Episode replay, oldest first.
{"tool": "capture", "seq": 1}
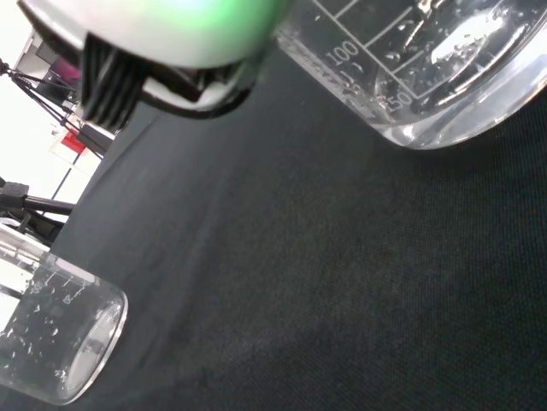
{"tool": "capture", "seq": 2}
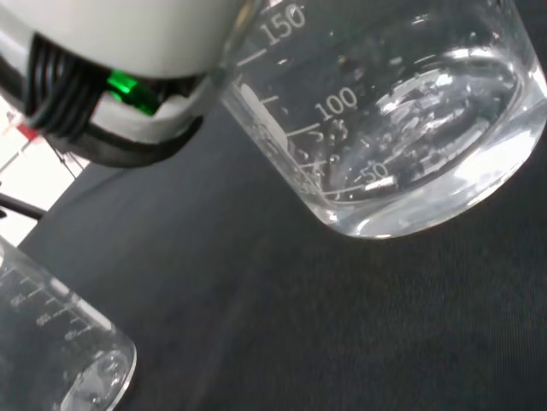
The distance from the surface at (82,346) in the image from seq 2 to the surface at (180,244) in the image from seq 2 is 10 cm.
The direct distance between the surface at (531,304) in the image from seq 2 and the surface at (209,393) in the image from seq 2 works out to 12 cm.
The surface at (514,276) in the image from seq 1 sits 9 cm from the camera.
